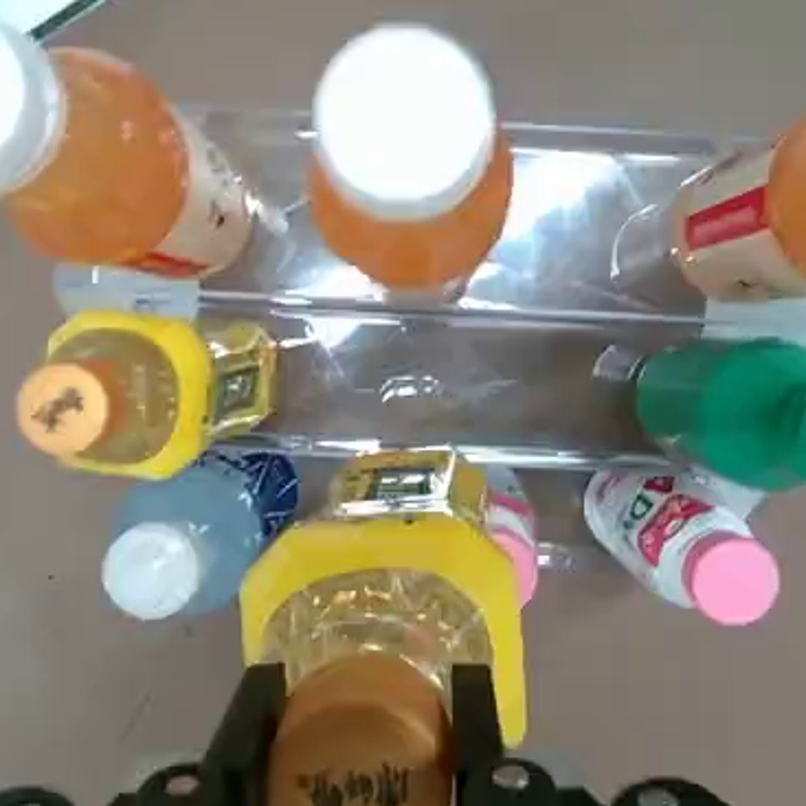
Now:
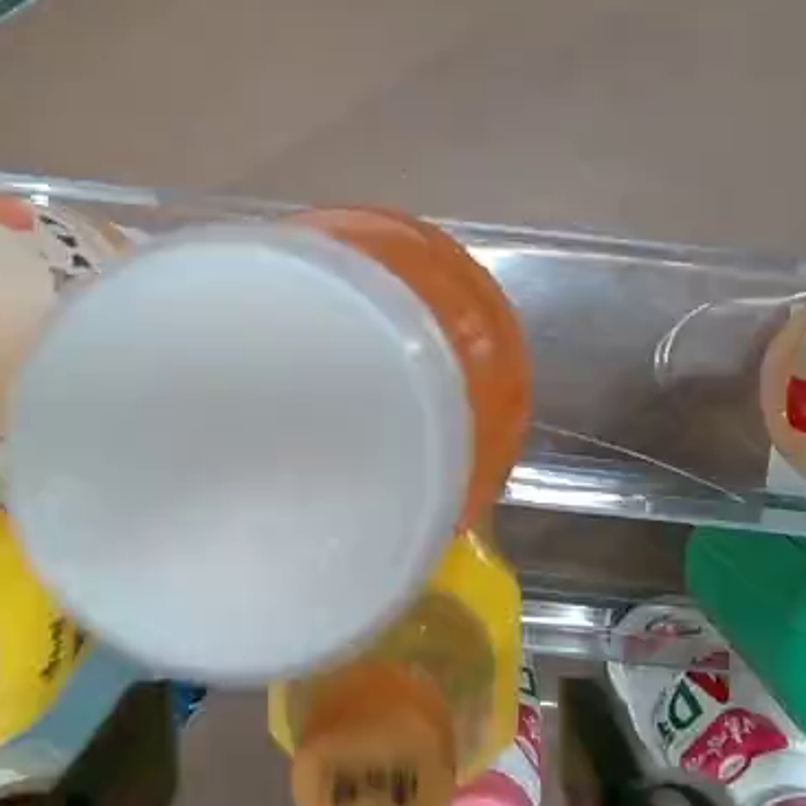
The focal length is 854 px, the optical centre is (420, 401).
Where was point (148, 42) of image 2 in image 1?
[192, 33]
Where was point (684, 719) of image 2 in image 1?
[640, 513]
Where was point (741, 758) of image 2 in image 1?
[679, 521]
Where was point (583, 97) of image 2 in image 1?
[539, 61]
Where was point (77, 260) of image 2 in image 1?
[215, 148]
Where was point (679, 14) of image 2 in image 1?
out of view
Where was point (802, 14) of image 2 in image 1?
out of view
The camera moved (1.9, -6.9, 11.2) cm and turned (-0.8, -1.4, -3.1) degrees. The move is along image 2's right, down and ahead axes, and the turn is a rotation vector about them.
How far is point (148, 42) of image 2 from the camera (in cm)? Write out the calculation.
Match in image 1: (192, 33)
Lens distortion: small
With the camera's turn undone = (192, 33) rotated by (0.8, 1.4, 3.1) degrees = (233, 10)
Parallax in x = 233 - 148 = 85 px
Pixels from centre = 233 - 420 = -187 px
Depth = (focal length * move right - pixels from centre * move ahead) / parallax = (854 * 1.9 - (-187) * 11.2) / 85 = (1622.6 - (-2094.4)) / 85 = 3717 / 85 = 43.7 cm
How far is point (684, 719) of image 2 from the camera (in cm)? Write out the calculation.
Match in image 1: (640, 513)
Lens distortion: small
With the camera's turn undone = (640, 513) rotated by (0.8, 1.4, 3.1) degrees = (656, 514)
Parallax in y = 514 - 719 = -205 px
Pixels from centre = 514 - 401 = 113 px
Depth = (focal length * move down - pixels from centre * move ahead) / parallax = (854 * (-6.9) - 113 * 11.2) / (-205) = (-5892.6 - 1265.6) / (-205) = -7158.2 / (-205) = 34.9 cm
